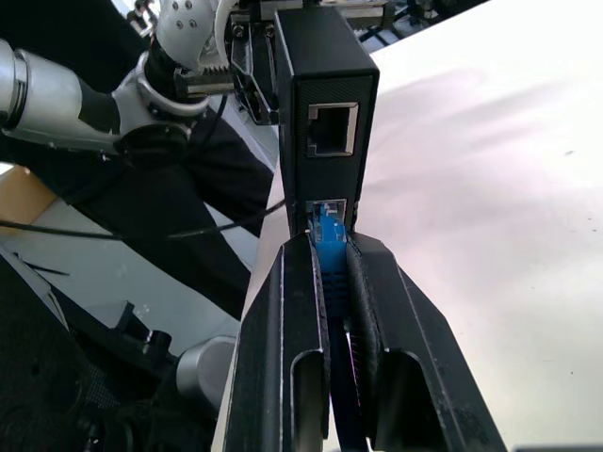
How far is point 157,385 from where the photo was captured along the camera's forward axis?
1.328ft

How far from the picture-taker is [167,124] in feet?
1.068

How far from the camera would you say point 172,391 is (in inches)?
15.48

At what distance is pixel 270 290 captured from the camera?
0.071 meters

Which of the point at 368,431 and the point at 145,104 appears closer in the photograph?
the point at 368,431

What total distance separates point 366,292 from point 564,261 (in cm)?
17.5

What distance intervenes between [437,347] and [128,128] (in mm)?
326

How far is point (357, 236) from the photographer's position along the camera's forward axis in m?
0.088

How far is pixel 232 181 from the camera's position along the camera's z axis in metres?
0.835

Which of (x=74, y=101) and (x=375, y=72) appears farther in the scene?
(x=74, y=101)

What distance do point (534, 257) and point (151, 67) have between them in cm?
29.7

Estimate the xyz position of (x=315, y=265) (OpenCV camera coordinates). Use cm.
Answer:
(0.4, 0.8, 7.6)

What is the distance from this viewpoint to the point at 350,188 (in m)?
0.097

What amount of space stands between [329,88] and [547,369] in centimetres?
15.7

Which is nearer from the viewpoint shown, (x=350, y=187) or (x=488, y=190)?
(x=350, y=187)

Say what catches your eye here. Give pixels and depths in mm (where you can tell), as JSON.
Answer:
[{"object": "blue Ethernet cable", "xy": [327, 234]}, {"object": "empty port", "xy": [331, 129], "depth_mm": 86}]

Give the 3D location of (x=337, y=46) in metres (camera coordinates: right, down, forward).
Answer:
(0.010, -0.042, 0.086)

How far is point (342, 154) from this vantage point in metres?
0.091
